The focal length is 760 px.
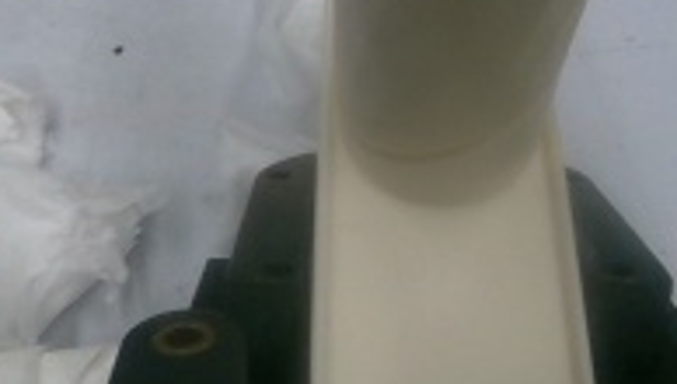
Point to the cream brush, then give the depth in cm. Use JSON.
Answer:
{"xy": [462, 357], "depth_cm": 7.6}

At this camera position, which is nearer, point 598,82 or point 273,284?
point 273,284

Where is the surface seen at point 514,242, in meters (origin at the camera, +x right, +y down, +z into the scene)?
(0.020, 0.006, 0.085)

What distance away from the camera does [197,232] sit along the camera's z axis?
6.71 inches

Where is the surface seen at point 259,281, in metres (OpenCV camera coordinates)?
(-0.008, 0.010, 0.082)

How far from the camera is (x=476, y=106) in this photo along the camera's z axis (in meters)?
0.084

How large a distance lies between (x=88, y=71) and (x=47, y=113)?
15 millimetres

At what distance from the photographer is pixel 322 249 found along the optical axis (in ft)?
0.277

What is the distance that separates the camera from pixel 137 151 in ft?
0.581

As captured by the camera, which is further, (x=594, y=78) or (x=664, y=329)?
(x=594, y=78)

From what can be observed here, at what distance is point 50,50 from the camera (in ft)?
0.607

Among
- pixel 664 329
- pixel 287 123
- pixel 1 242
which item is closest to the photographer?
pixel 664 329

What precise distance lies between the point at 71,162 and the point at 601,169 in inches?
5.12

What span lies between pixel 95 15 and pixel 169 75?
0.025m

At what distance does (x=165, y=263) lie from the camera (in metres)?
0.166

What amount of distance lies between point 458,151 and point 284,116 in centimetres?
10.1

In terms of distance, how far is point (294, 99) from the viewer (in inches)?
7.44

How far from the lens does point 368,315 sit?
80 millimetres
